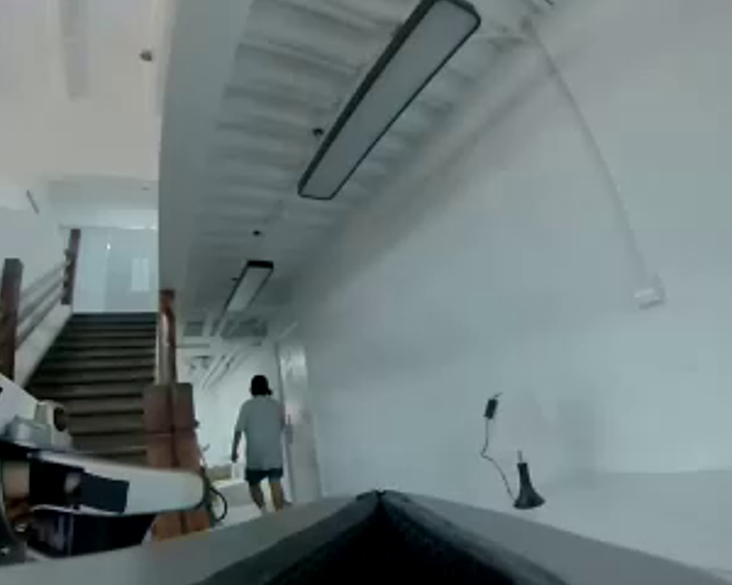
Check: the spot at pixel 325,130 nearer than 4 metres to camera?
yep
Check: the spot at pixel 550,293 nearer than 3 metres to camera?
yep
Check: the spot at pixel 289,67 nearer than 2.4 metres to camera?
yep
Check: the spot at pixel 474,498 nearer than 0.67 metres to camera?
nope
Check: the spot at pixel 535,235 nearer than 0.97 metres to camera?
nope
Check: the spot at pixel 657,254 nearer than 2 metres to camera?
yep
